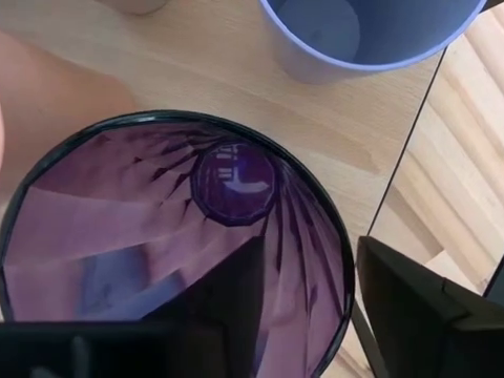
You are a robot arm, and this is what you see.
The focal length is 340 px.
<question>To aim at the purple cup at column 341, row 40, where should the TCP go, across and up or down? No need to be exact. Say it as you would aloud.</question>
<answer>One inch right / three inches up.</answer>
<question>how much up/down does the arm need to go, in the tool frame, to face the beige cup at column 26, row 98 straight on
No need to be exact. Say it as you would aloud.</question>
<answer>Two inches up.</answer>
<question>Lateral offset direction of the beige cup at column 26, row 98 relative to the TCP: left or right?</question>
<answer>Left.</answer>
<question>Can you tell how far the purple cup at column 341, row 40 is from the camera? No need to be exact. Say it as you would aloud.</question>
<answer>Nine inches.</answer>
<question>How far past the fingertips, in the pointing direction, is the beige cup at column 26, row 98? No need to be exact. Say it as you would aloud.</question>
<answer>One inch.</answer>
